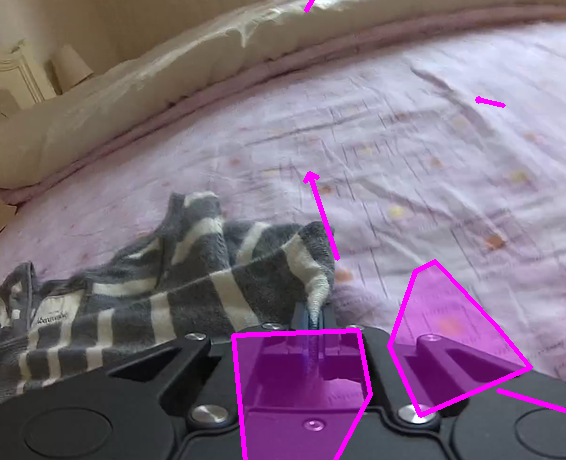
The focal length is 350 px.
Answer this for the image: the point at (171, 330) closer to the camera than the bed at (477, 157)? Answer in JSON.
{"estimate": true}
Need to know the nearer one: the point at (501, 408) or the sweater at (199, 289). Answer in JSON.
{"estimate": "point at (501, 408)"}
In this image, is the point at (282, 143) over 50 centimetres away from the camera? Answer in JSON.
{"estimate": false}
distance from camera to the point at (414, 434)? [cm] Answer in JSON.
{"estimate_cm": 4.9}
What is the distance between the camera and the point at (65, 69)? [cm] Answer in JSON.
{"estimate_cm": 148.5}
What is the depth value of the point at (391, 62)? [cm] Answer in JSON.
{"estimate_cm": 43.3}
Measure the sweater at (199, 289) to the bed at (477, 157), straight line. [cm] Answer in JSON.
{"estimate_cm": 19.6}
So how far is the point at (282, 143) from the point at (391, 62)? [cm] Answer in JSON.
{"estimate_cm": 23.3}
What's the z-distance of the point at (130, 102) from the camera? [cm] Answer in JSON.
{"estimate_cm": 59.9}
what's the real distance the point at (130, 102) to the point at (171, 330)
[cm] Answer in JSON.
{"estimate_cm": 56.8}
